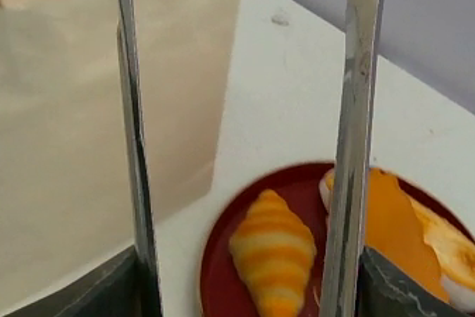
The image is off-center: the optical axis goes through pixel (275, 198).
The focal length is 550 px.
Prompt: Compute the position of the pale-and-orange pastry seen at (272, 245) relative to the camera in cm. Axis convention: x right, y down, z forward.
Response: [-0.2, 4.4, 51.5]

